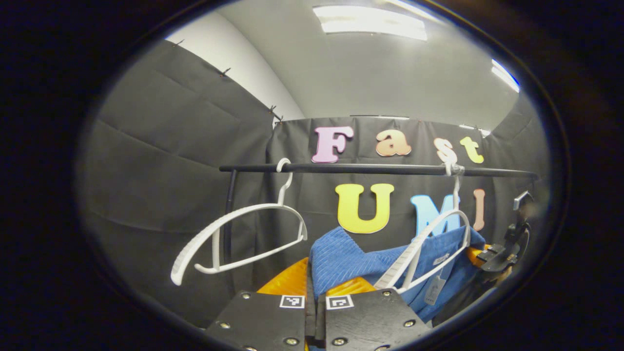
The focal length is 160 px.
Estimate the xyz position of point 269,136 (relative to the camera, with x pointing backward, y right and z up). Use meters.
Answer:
(-1.226, -0.352, 0.392)

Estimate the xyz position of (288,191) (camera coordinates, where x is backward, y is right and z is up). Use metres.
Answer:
(-0.975, -0.150, -0.099)

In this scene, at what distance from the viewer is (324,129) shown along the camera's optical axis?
1.119 meters

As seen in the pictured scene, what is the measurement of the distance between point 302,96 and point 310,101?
0.170m

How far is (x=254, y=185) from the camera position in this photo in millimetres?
990

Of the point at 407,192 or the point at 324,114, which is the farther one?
the point at 324,114

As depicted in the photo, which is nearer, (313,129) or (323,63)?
(313,129)

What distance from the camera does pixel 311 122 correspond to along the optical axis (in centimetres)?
120.0

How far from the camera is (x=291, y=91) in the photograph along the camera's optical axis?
2.275 m

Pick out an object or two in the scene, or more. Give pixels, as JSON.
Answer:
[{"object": "sewn-in label", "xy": [441, 259]}]

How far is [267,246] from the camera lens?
0.826m

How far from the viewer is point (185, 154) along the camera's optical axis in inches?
23.12

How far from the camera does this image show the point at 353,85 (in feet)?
6.143

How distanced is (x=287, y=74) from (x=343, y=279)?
2.597 meters

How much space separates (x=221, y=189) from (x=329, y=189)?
63.8cm

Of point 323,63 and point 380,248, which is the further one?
point 323,63

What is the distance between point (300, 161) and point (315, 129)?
32.9 cm

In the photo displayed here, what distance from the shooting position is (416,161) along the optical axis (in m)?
0.808
